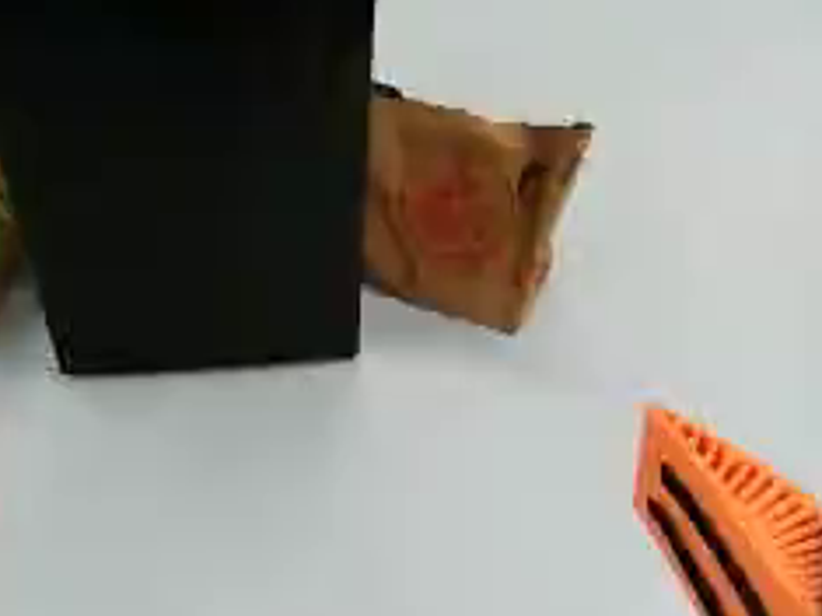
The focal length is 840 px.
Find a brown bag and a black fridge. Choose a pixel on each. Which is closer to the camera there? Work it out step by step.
Brown bag: at (473, 218), depth ≈ 131.3 cm
Black fridge: at (162, 75), depth ≈ 95.7 cm
Depths: 95.7 < 131.3
Closer: black fridge
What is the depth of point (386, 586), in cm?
102.7
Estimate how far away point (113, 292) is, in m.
1.17
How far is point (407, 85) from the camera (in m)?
1.95
